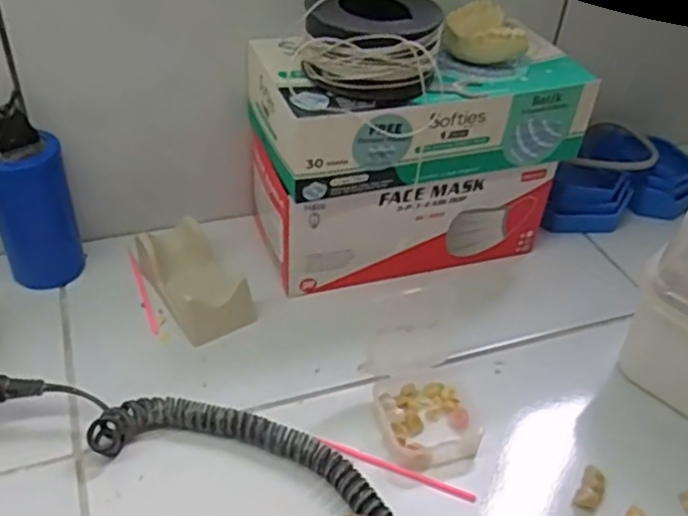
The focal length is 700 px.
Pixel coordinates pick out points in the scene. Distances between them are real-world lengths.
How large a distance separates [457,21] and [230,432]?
0.304m

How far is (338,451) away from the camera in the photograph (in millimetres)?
383

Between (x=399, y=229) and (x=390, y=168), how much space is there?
5.5 cm

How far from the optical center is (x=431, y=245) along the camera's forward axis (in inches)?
19.70

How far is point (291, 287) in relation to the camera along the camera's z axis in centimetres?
48.6

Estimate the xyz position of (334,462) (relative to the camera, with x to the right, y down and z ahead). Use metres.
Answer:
(-0.005, 0.111, 0.378)

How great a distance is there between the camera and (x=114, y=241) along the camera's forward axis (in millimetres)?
521

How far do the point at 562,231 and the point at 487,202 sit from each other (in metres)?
0.105

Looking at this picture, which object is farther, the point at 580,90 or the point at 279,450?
the point at 580,90

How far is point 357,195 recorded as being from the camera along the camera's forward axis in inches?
17.85

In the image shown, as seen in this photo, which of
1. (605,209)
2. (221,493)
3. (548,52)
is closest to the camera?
(221,493)

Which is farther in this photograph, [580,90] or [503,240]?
[503,240]

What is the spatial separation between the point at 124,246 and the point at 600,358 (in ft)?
1.137

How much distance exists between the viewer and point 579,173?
1.828 feet

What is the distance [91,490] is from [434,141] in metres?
0.281

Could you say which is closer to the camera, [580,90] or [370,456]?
[370,456]

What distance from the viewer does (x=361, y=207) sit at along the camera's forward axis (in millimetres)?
460

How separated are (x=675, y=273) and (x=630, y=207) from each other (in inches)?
7.31

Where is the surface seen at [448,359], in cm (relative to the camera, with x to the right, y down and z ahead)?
(6.7, 6.5, 44.8)

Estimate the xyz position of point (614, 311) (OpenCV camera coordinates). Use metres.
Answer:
(0.193, 0.038, 0.496)

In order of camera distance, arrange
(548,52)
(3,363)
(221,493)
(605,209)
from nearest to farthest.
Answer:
1. (221,493)
2. (3,363)
3. (548,52)
4. (605,209)

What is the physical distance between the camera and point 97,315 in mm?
469

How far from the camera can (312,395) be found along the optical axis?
1.404 feet
